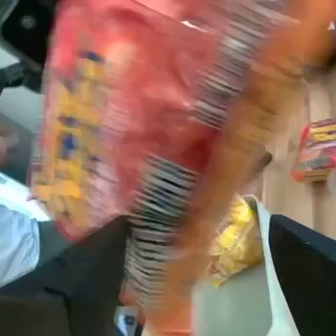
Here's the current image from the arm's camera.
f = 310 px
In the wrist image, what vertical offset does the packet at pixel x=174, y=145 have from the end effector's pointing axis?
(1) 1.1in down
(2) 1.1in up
(2) 1.1in up
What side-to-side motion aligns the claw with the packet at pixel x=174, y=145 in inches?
0.4in to the left
